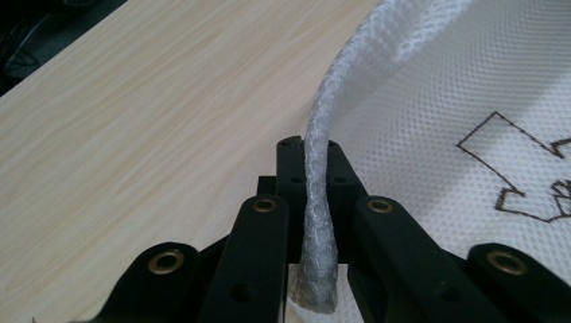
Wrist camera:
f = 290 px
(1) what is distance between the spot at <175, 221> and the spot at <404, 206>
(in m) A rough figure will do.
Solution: 0.15 metres
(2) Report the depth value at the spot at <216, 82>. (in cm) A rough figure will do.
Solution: 23 centimetres
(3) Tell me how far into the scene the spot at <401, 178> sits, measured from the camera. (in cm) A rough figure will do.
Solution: 18 centimetres
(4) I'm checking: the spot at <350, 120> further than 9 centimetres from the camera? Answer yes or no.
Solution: Yes
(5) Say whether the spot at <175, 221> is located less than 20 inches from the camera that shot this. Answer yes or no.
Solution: Yes
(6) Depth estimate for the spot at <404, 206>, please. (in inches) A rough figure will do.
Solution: 7 inches
